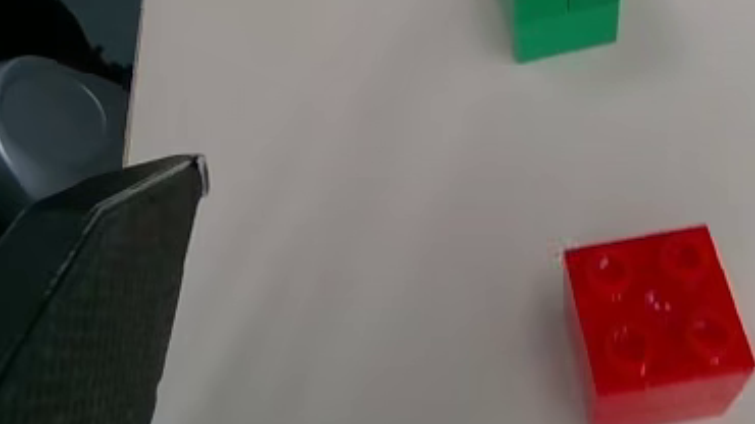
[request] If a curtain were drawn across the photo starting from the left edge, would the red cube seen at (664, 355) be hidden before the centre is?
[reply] no
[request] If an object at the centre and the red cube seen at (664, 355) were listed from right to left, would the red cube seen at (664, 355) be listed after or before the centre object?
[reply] before
